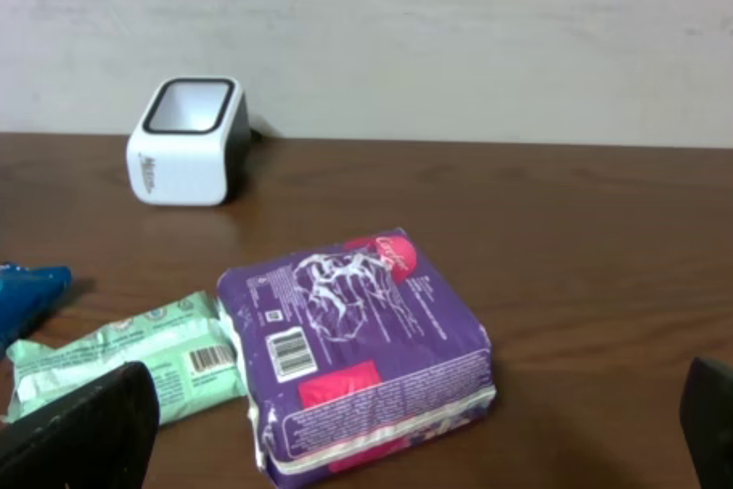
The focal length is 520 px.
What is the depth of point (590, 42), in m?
0.537
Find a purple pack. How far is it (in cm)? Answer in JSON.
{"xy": [364, 351], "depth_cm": 24.0}
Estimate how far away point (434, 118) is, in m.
0.586
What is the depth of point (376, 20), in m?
0.531
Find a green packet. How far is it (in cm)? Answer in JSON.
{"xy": [176, 336], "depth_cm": 28.5}
